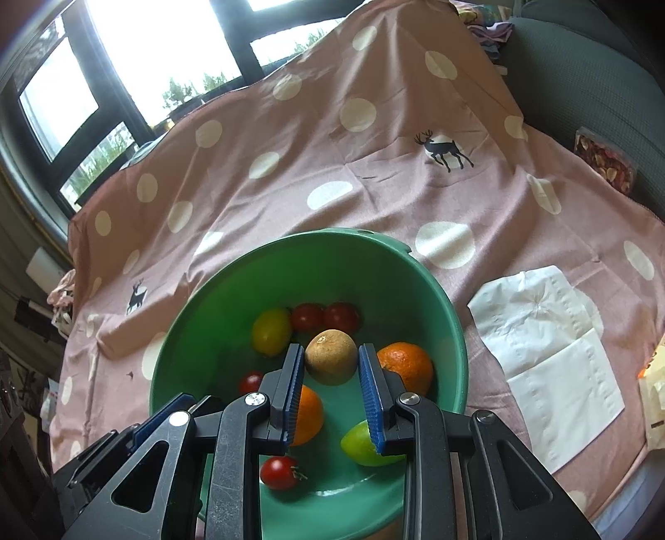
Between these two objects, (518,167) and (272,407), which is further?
(518,167)

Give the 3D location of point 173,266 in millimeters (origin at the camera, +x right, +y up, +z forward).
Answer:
(-271, 31, 381)

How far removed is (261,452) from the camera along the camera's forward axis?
0.217ft

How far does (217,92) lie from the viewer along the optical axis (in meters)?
0.87

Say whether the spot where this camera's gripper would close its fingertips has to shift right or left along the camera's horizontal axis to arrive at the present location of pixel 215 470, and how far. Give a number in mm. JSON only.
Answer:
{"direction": "left", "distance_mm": 30}

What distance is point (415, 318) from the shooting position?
16.2 cm

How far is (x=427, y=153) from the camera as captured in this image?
332mm

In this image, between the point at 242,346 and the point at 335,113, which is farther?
the point at 335,113

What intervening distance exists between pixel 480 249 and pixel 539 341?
104mm

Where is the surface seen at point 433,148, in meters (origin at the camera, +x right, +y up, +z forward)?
(0.156, 0.210, 0.331)

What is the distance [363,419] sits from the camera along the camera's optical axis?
16.4 centimetres

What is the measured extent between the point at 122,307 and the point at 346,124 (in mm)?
550

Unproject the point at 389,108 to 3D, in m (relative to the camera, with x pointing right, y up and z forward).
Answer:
(0.099, 0.304, 0.356)

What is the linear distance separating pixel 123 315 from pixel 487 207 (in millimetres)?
605

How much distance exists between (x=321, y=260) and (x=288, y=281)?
37 millimetres

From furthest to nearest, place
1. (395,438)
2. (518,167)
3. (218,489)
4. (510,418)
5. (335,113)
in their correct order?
(335,113)
(518,167)
(510,418)
(395,438)
(218,489)

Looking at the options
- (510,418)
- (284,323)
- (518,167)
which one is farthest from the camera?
(518,167)

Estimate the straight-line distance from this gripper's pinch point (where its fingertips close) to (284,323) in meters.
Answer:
0.09

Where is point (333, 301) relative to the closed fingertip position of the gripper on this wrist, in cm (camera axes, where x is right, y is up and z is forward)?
(0.1, 2.2, 8.5)

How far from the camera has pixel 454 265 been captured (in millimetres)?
223

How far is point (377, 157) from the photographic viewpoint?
1.220 feet

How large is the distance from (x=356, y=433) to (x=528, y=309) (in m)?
0.17

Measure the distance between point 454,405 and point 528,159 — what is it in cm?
41.9

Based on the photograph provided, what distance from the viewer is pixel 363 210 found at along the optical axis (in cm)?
30.3

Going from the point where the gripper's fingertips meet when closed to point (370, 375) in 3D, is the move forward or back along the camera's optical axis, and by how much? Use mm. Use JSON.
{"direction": "back", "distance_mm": 34}

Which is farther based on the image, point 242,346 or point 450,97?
point 450,97

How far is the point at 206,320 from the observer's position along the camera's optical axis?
7.71 inches
